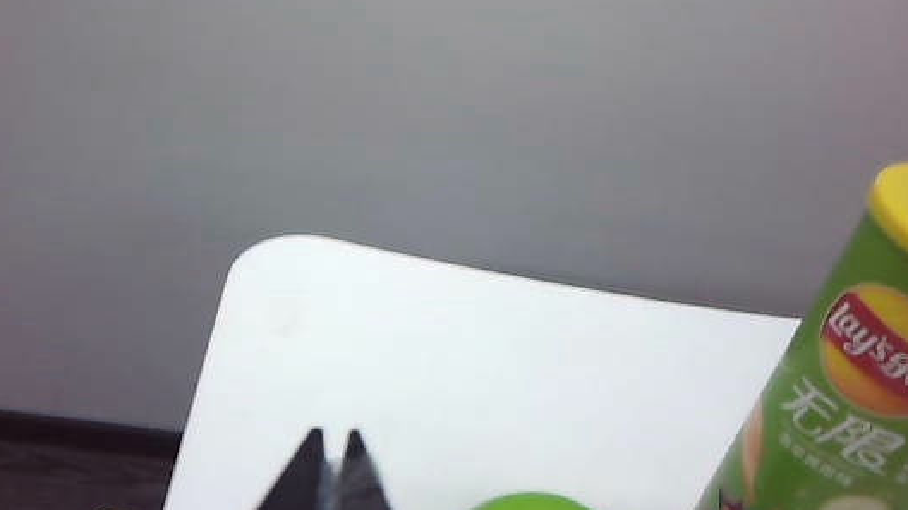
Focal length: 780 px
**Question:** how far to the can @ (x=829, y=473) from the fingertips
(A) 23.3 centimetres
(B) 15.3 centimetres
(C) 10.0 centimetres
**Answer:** (A) 23.3 centimetres

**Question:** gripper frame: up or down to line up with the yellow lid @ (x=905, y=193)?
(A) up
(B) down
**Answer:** (B) down

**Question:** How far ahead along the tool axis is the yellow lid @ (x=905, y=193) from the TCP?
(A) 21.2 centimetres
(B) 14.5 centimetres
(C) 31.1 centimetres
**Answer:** (B) 14.5 centimetres

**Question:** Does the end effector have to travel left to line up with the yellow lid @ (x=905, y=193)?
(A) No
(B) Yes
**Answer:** (A) No

